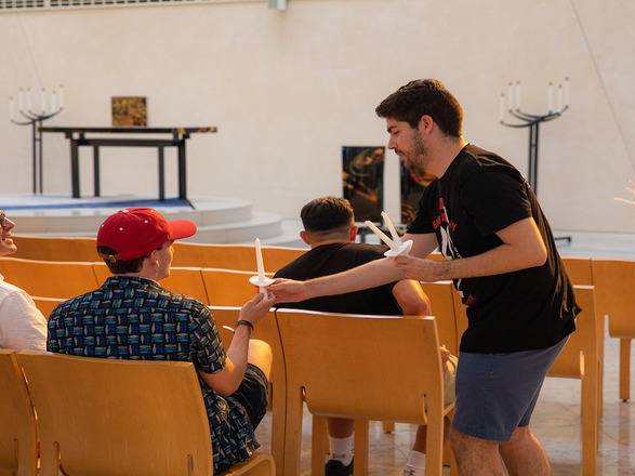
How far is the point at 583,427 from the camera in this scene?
9.86ft

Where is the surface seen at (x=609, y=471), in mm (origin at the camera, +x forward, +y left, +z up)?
(3128, -1107, -884)

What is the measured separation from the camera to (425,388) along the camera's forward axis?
7.99ft

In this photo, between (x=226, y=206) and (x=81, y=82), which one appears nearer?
(x=226, y=206)

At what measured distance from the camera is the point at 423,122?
7.14ft

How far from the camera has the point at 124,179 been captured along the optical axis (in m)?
12.3

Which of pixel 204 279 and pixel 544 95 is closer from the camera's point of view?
pixel 204 279

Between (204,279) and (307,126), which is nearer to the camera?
(204,279)

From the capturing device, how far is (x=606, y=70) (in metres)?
9.75

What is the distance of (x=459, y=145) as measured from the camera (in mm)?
2205

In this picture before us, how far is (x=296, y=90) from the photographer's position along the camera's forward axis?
11250 millimetres

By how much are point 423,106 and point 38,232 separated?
19.4ft

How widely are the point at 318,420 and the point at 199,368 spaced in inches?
36.8

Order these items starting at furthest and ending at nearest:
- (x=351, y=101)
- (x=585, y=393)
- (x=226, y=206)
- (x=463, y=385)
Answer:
(x=351, y=101)
(x=226, y=206)
(x=585, y=393)
(x=463, y=385)

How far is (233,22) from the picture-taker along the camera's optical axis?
450 inches

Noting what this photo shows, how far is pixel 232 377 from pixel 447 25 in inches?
357

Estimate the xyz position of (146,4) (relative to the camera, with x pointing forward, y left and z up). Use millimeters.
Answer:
(11845, 2453, 3346)

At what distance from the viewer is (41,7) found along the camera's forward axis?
1235 cm

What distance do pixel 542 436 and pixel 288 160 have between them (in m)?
8.24

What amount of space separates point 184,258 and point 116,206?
4.34 m

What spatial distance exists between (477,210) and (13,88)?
1171cm

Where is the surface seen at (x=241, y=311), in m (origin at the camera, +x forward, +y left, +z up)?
(2.33, 0.21, -0.21)

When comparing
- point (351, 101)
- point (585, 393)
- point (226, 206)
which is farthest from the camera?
point (351, 101)
